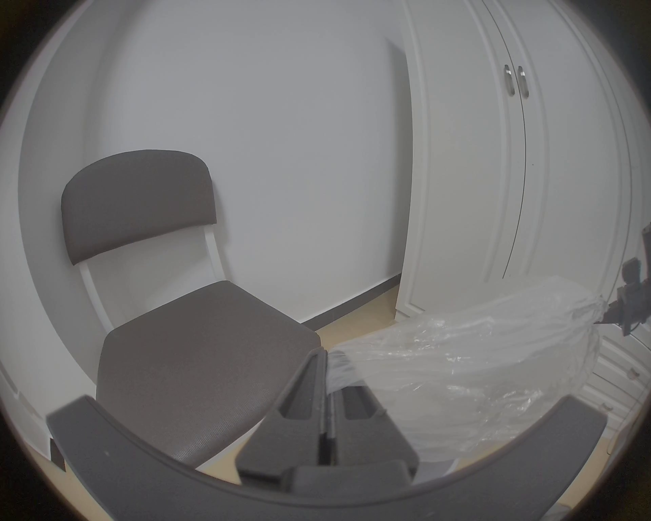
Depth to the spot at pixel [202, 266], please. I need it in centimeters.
46.7 cm.

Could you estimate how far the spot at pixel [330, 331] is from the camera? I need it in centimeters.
84.4 cm.

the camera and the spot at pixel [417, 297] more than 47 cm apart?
Yes.

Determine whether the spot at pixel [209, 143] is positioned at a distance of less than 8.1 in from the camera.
No.

